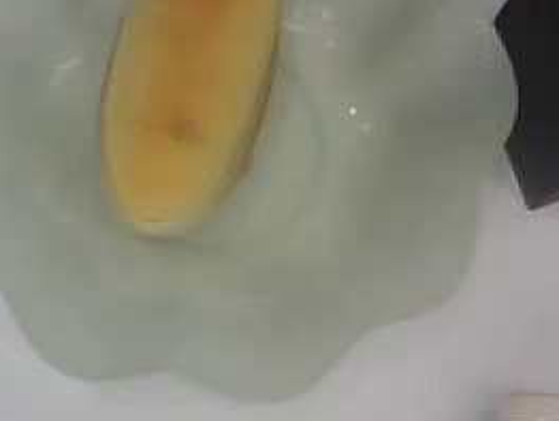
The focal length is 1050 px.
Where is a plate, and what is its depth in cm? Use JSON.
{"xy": [344, 234], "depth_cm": 42.0}
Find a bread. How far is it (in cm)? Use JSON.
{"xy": [188, 88], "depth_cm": 36.0}
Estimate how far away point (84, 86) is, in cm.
42.0
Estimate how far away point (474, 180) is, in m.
0.378
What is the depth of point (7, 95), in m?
0.397
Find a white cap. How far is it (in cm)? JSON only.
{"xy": [534, 415], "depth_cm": 38.6}
